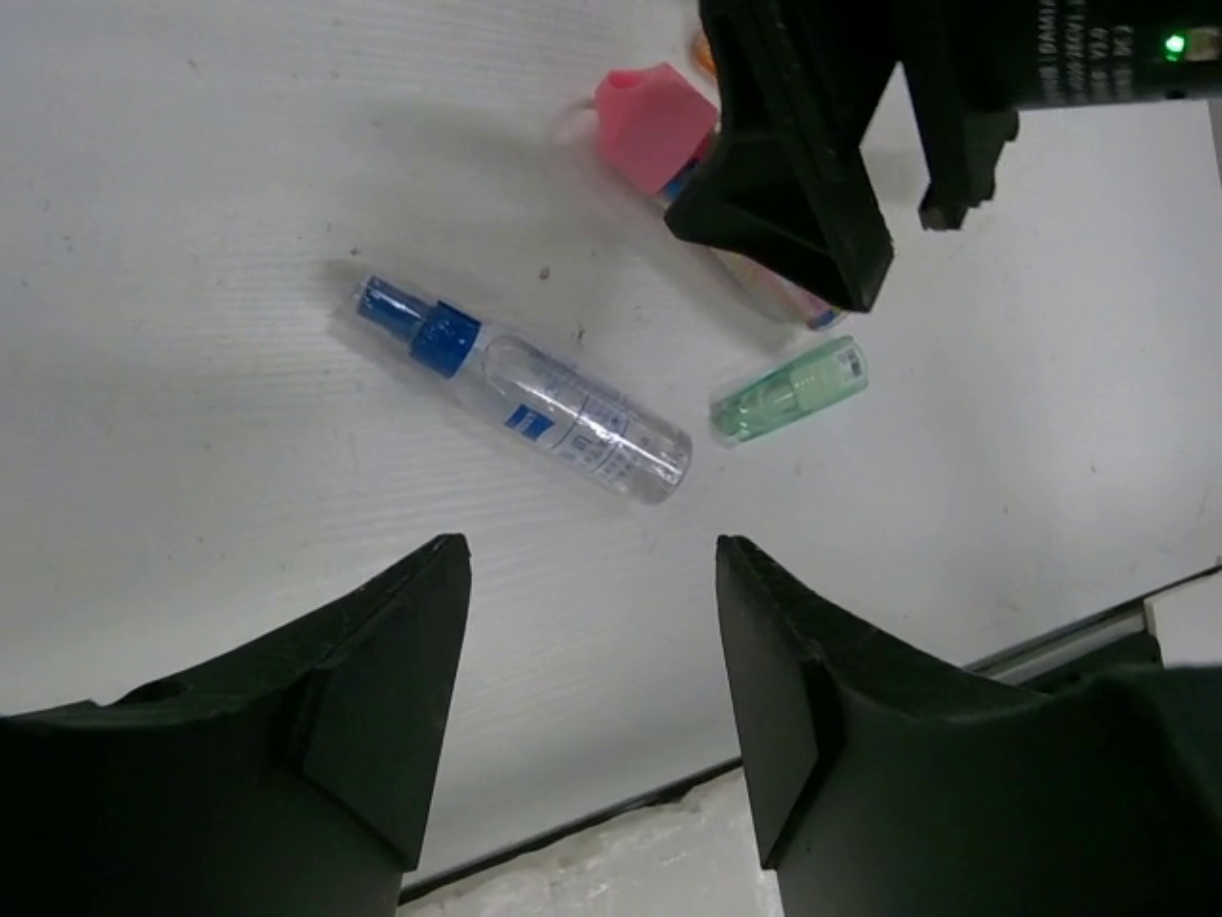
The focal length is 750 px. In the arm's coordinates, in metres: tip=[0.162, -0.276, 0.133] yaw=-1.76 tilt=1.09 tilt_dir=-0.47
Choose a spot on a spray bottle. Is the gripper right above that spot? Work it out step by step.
Spray bottle: pixel (526, 392)
Going straight down, the gripper lands at: (427, 556)
Error right in the image: about 0.024 m
Error up in the image: about 0.055 m
Image right, in the arm's axes = (cos(yaw), sin(yaw)) = (cos(-1.76), sin(-1.76)) = (-0.188, -0.982)
Image up, in the arm's axes = (-sin(yaw), cos(yaw)) = (0.982, -0.188)
Move = error right * image right + error up * image up = 0.024 * (-0.188, -0.982) + 0.055 * (0.982, -0.188) = (0.049, -0.034) m
Goal = tip + move = (0.162, -0.276) + (0.049, -0.034) = (0.211, -0.310) m
Length of the move = sqrt(0.049^2 + (-0.034)^2) = 0.060 m
Lined up (within 0.02 m)? 0.060 >= 0.02, so no
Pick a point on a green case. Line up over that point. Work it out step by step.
Green case: pixel (791, 388)
Going straight down, the gripper lands at: (427, 556)
Error right in the image: about 0.153 m
Error up in the image: about 0.073 m
Image right, in the arm's axes = (cos(yaw), sin(yaw)) = (cos(-1.76), sin(-1.76)) = (-0.188, -0.982)
Image up, in the arm's axes = (-sin(yaw), cos(yaw)) = (0.982, -0.188)
Move = error right * image right + error up * image up = 0.153 * (-0.188, -0.982) + 0.073 * (0.982, -0.188) = (0.043, -0.164) m
Goal = tip + move = (0.162, -0.276) + (0.043, -0.164) = (0.205, -0.440) m
Length of the move = sqrt(0.043^2 + (-0.164)^2) = 0.170 m
Lined up to begin with (within 0.02 m)? 0.170 >= 0.02, so no
